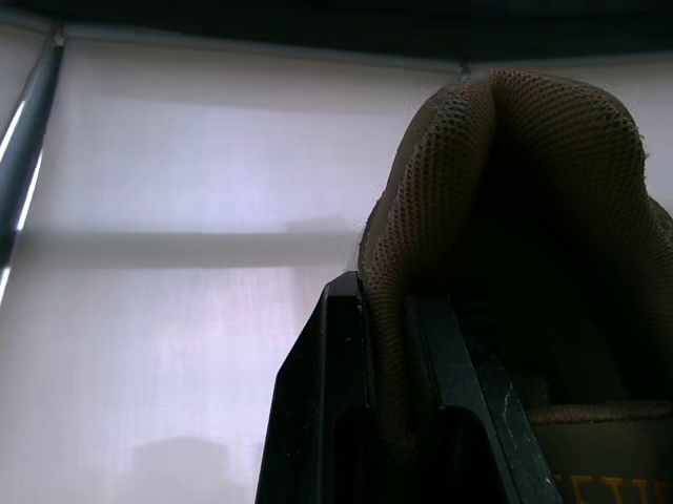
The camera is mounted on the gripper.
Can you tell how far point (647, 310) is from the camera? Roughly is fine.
8 cm
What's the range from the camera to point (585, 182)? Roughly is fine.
7 cm
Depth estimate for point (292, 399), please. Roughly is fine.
6 cm
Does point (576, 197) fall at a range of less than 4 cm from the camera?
no
